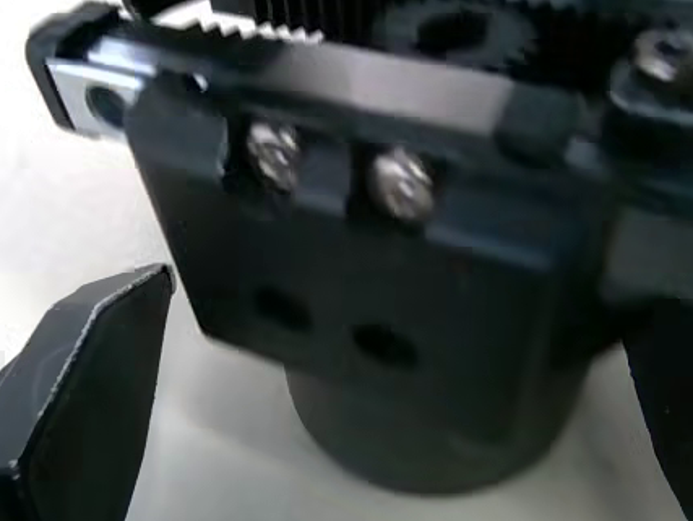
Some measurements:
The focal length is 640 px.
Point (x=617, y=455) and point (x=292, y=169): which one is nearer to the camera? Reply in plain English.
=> Point (x=292, y=169) is closer.
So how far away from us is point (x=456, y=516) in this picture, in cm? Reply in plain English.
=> Looks like 9.0 cm.
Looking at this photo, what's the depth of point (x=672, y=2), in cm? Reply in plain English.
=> It's roughly 6.2 cm from the lens.
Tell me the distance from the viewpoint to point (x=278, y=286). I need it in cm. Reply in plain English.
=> Around 5.6 cm.
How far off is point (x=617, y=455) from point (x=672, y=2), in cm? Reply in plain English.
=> Just about 6.3 cm.
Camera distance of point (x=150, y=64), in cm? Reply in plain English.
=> About 6.1 cm.
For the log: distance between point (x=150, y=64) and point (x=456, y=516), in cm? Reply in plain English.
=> Around 7.1 cm.
